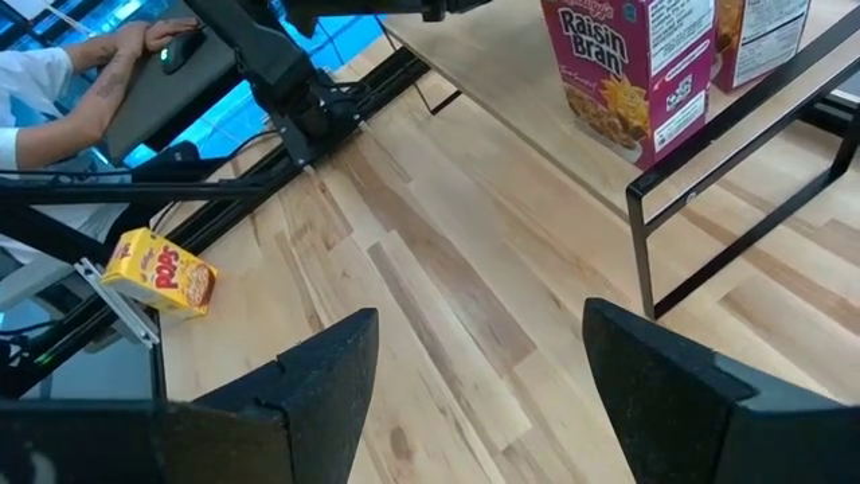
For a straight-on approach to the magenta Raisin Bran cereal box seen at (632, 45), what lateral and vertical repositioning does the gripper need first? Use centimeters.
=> right 7.7, up 7.1
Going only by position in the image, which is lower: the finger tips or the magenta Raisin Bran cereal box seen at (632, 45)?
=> the finger tips
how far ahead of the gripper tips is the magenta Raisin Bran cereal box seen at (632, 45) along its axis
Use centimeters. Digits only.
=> 11.8
